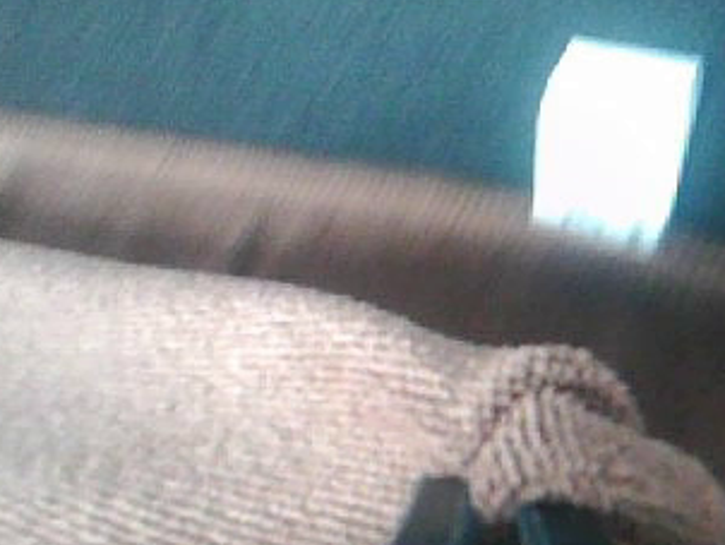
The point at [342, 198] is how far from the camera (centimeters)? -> ~22.5cm
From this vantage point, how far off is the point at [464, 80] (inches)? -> ~8.6in
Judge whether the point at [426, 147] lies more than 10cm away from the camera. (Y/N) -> Y
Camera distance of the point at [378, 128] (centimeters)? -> ~22.7cm
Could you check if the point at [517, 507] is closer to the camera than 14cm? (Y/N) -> Y
